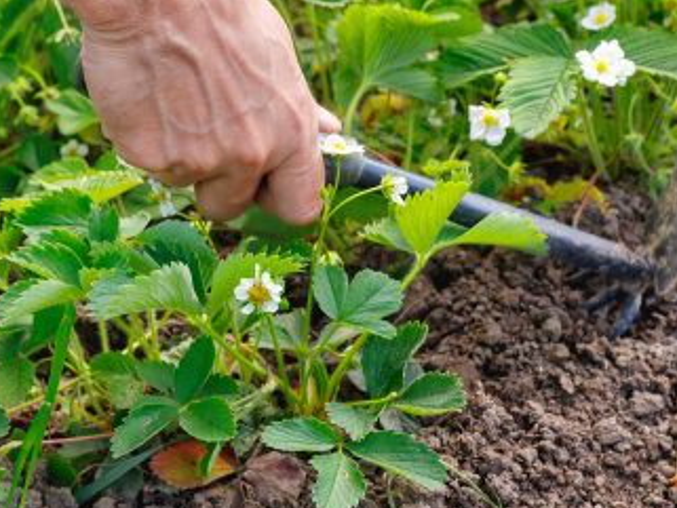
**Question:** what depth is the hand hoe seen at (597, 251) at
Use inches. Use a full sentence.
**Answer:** Seen from the camera, the hand hoe seen at (597, 251) lies at a depth of 33.0 in.

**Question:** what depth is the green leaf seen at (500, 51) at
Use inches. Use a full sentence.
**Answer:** Seen from the camera, the green leaf seen at (500, 51) lies at a depth of 34.1 in.

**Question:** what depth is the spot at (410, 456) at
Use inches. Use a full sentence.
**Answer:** Seen from the camera, the spot at (410, 456) lies at a depth of 28.9 in.

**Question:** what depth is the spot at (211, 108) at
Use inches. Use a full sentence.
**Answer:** Seen from the camera, the spot at (211, 108) lies at a depth of 28.7 in.

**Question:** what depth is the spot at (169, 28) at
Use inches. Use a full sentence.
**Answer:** Seen from the camera, the spot at (169, 28) lies at a depth of 28.2 in.

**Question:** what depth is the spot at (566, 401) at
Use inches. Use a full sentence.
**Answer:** Seen from the camera, the spot at (566, 401) lies at a depth of 32.2 in.

